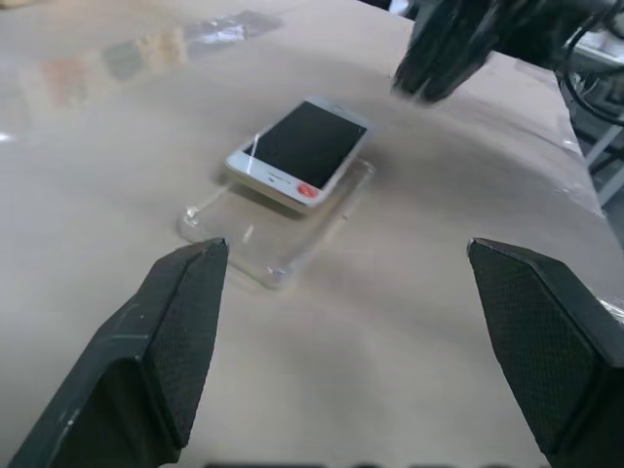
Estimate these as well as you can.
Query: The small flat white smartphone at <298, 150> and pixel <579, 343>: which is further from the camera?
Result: The small flat white smartphone at <298, 150>
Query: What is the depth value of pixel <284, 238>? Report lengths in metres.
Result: 0.186 metres
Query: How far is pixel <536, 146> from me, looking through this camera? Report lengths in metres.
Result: 0.345 metres
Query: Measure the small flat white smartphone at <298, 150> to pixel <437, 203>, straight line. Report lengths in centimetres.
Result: 9.0 centimetres
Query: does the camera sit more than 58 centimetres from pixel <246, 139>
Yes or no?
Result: No
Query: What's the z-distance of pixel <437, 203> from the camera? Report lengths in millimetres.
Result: 235 millimetres
